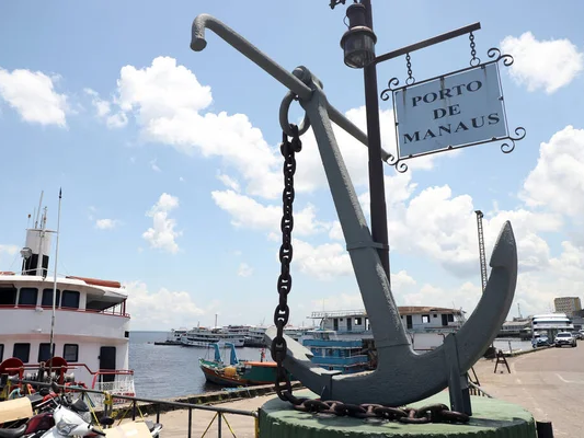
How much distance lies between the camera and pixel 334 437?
2.32m

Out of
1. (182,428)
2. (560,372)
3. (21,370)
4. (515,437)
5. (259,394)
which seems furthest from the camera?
(560,372)

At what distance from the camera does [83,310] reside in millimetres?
16070

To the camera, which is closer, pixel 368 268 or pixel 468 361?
pixel 468 361

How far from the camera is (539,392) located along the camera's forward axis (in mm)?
15197

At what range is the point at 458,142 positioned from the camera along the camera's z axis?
4317mm

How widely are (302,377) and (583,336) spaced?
3383 inches

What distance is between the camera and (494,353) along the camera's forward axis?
31720mm

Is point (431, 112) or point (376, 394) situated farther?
point (431, 112)

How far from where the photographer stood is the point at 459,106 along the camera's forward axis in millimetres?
4373

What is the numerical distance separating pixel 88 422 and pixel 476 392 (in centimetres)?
975

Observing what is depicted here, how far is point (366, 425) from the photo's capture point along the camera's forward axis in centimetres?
243

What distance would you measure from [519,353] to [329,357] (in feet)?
51.2

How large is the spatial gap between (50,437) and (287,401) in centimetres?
390

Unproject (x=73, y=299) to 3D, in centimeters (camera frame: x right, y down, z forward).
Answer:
(-848, 313, 1688)

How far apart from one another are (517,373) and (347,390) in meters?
22.1

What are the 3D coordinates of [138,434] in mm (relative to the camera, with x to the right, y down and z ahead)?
(-2218, 3112, 6300)

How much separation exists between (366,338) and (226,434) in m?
33.2

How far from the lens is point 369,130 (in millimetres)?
4196

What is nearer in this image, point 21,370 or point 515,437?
point 515,437

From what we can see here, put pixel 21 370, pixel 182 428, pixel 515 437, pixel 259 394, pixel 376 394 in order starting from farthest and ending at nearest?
pixel 259 394 > pixel 21 370 > pixel 182 428 > pixel 376 394 > pixel 515 437

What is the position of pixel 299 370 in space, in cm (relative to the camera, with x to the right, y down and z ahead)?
(6, 113, 328)

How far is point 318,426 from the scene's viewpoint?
242 centimetres
